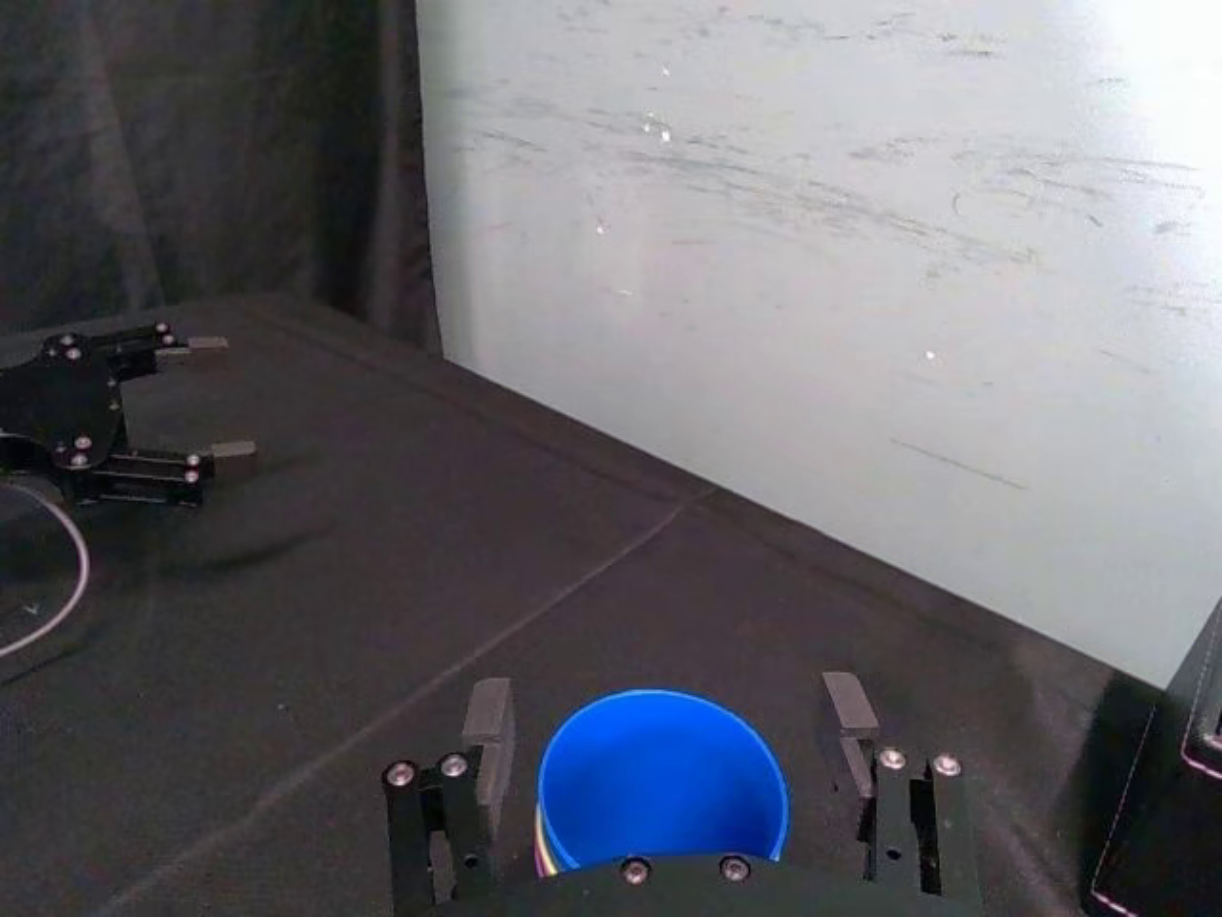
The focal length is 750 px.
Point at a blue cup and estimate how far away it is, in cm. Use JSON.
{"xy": [652, 772], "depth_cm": 23.9}
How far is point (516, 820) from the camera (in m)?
0.29
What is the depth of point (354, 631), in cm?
37.6
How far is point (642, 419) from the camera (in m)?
0.92
